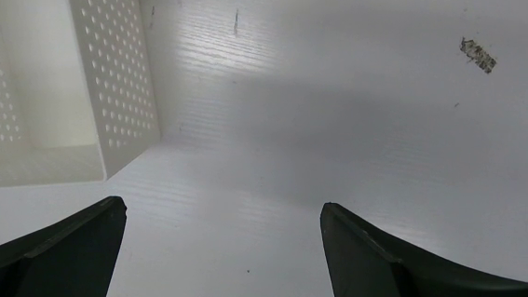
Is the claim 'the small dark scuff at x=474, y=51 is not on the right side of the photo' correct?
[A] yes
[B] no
[B] no

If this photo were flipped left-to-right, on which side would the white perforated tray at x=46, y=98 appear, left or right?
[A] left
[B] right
[B] right

